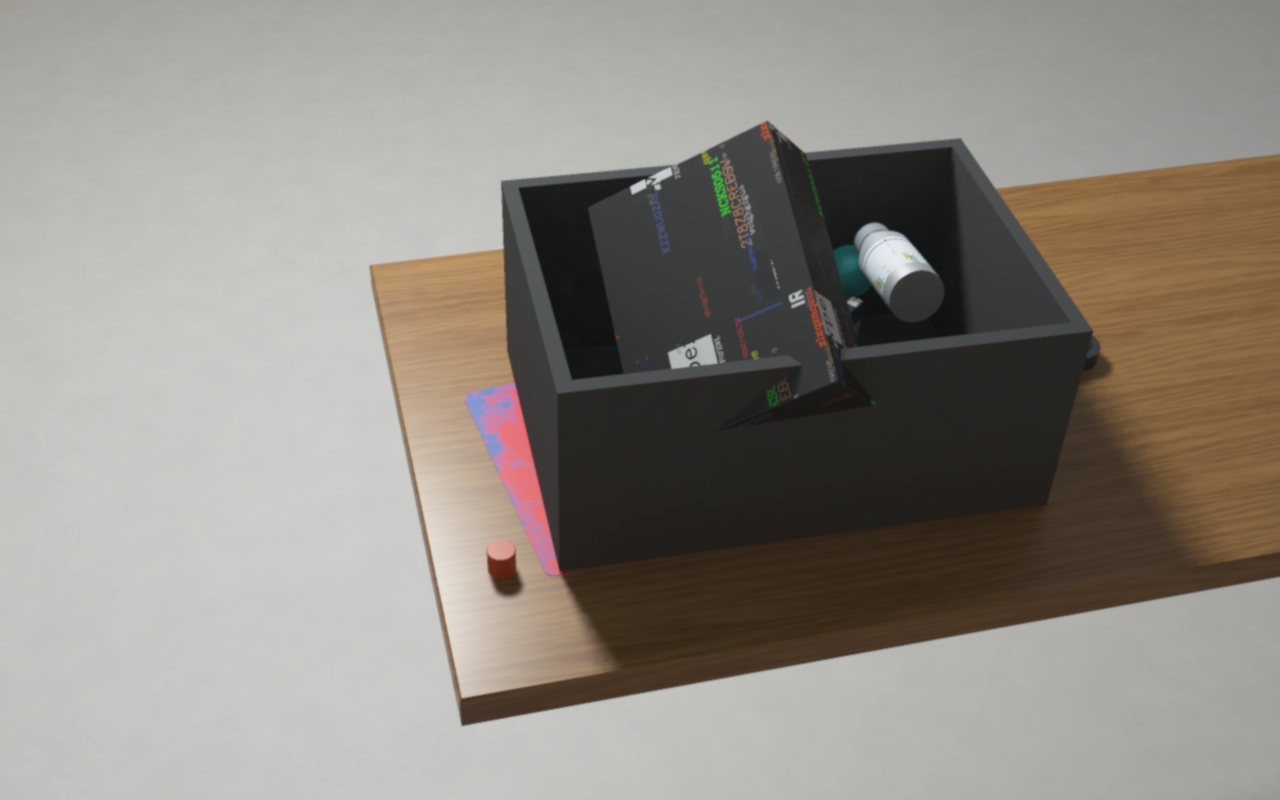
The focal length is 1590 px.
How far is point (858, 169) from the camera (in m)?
1.286
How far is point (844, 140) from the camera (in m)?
2.976
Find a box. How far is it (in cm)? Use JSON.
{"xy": [731, 274], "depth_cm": 111.8}
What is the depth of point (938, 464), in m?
1.165
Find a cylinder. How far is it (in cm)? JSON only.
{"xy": [501, 559], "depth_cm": 113.4}
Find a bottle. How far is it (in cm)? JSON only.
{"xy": [898, 273], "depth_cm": 119.0}
